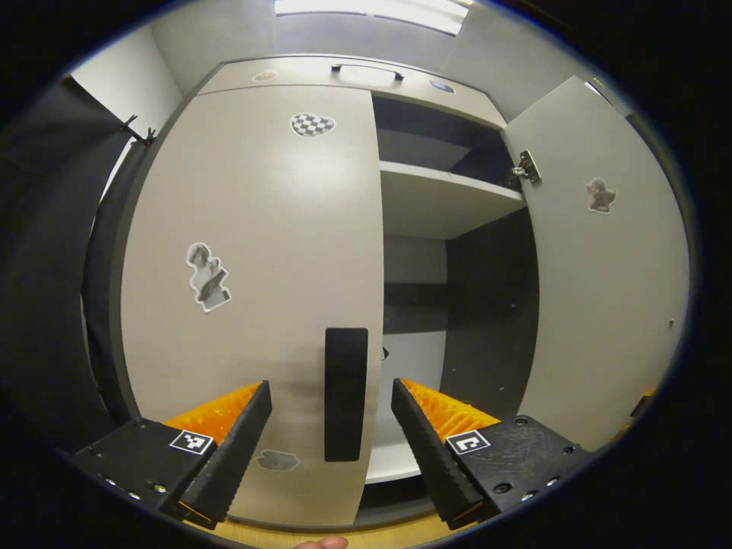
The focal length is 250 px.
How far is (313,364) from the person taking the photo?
177 mm

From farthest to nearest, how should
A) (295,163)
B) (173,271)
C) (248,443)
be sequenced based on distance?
1. (295,163)
2. (173,271)
3. (248,443)

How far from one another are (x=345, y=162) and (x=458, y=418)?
23.4 cm

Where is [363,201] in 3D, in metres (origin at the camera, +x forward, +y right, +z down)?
(0.202, -0.001, -0.071)

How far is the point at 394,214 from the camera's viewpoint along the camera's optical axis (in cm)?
37.4

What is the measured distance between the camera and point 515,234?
12.65 inches

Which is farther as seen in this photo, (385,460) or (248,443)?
(385,460)

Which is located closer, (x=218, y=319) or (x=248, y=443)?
(x=248, y=443)

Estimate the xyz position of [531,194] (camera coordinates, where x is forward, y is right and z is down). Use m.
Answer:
(0.267, 0.236, -0.126)

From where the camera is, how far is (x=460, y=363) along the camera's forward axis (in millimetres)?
453

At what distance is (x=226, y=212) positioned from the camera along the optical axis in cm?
17.1

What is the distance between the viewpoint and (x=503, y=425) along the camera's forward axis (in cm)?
7.1

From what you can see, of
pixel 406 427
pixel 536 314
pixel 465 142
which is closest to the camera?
pixel 406 427

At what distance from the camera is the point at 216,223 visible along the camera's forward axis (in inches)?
6.62

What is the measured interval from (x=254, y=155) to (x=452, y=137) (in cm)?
32.7

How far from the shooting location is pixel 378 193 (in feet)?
0.678

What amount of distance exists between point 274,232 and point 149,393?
8.49 inches

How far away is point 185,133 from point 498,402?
614mm

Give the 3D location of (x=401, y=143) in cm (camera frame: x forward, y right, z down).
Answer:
(36.8, 6.8, -25.9)

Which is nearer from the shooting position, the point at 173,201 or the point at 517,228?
the point at 173,201

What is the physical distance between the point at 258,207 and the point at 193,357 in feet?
0.504

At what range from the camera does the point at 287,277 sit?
0.588ft

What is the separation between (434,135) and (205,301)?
0.417 metres
